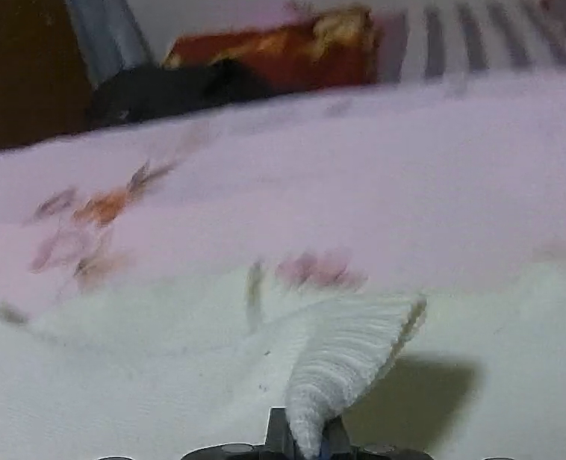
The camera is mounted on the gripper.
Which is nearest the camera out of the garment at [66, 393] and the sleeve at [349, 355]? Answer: The sleeve.
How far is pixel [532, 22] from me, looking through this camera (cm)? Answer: About 138.0 cm.
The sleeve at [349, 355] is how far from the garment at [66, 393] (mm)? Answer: About 190 mm.
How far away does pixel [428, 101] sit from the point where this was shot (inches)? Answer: About 17.5 in.
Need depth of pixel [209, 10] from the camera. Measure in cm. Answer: About 188.5 cm.
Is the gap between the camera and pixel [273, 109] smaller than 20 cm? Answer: No.
